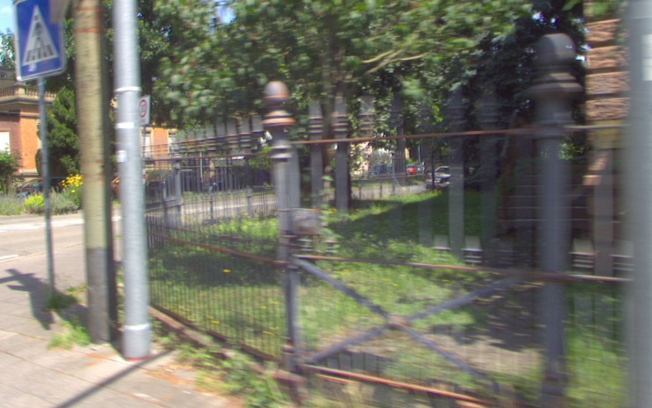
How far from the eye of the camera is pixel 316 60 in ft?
15.8

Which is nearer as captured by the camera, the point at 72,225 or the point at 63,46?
the point at 63,46

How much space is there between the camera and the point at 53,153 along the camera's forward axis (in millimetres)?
32696

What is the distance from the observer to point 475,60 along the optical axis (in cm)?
567

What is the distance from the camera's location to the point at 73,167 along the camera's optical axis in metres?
32.7

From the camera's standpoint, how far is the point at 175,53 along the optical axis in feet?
18.4

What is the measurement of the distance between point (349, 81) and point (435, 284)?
2085 mm

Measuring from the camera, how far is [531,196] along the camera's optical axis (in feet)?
32.4

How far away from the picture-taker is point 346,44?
462cm

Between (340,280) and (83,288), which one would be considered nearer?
(340,280)

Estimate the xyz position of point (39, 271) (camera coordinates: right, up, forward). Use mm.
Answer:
(-3991, -906, 7633)

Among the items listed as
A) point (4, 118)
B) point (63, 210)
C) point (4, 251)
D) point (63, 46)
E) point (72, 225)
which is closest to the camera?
point (63, 46)

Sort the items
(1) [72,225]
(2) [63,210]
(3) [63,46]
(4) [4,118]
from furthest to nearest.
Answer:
(4) [4,118], (2) [63,210], (1) [72,225], (3) [63,46]

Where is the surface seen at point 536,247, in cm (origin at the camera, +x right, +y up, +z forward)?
(276, -54, 793)

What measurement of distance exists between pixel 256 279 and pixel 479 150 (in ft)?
46.4

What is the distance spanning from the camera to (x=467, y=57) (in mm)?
5708

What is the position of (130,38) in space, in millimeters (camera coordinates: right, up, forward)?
(-1338, 1088, 3782)

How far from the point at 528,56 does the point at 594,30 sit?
1145 cm

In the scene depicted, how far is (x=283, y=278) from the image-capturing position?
532cm

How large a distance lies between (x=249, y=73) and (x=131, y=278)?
233 centimetres

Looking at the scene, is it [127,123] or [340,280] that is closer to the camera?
[127,123]

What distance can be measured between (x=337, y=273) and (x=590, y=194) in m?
5.96

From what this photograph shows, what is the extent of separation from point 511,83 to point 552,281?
11.6 metres
